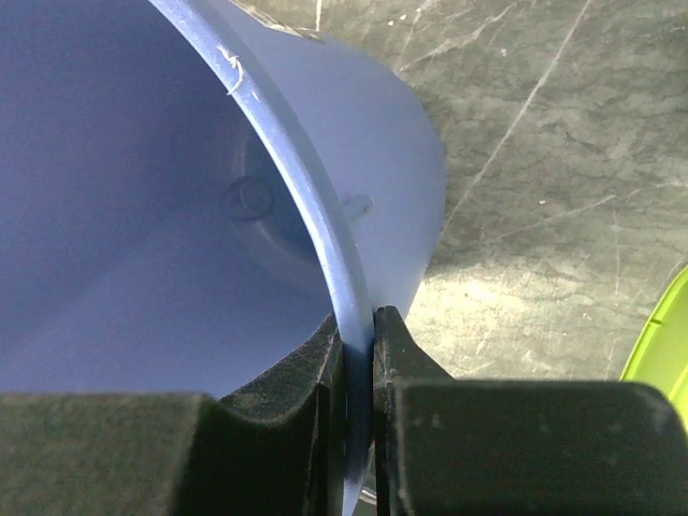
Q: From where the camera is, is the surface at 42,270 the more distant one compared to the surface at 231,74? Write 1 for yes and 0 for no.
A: 1
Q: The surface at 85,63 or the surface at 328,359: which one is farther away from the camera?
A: the surface at 85,63
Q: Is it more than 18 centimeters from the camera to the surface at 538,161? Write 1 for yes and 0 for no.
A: 1
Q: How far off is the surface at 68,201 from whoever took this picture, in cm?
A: approximately 23.3 centimeters
